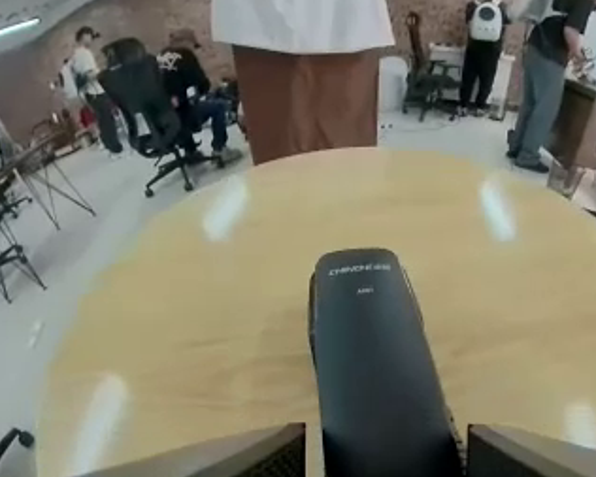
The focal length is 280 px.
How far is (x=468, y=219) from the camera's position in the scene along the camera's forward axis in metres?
0.264

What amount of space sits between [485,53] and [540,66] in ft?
5.179

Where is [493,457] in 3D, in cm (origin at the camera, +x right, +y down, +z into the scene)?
(5.0, 5.9, 5.0)

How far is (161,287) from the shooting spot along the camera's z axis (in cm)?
27.5

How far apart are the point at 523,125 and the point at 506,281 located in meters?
2.256

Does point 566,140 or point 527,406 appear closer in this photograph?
point 527,406

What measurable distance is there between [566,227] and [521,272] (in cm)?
11.4

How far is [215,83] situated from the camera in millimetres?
4150

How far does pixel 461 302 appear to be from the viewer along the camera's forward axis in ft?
0.612

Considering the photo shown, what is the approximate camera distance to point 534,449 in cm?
4.1

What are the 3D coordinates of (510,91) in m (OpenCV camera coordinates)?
(2.592, -2.101, 2.961)

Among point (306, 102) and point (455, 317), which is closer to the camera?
point (455, 317)

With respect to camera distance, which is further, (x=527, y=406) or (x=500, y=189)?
(x=500, y=189)

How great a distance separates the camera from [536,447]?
0.136ft

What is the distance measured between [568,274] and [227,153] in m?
2.554

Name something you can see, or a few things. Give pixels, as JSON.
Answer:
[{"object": "phone", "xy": [363, 366]}]

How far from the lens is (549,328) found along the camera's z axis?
14.6cm

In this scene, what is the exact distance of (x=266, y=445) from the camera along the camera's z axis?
6.7 centimetres
